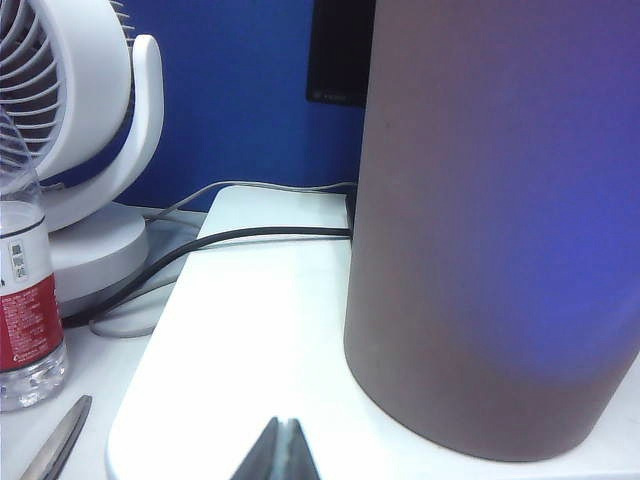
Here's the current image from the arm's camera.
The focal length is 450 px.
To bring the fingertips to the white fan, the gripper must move 17.7cm to the left, 0.9cm up and 26.7cm forward.
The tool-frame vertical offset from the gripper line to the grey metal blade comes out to 16.8cm down.
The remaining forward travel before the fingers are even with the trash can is 10.3cm.
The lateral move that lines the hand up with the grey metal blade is 16.3cm to the left.
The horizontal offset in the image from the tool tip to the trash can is 8.0cm to the right.
